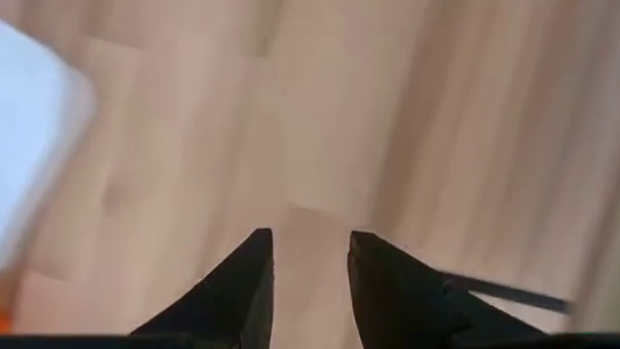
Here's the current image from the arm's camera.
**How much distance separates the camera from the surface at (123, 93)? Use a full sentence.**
The estimated depth of the surface at (123, 93) from the camera is 0.313 m.

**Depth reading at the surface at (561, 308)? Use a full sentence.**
As far as I can tell, the surface at (561, 308) is 0.390 m from the camera.

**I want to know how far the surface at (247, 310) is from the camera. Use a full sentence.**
The range from the camera to the surface at (247, 310) is 0.064 m.

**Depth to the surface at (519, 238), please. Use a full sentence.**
The surface at (519, 238) lies at roughly 0.376 m from the camera.

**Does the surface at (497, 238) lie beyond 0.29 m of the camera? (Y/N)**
Y

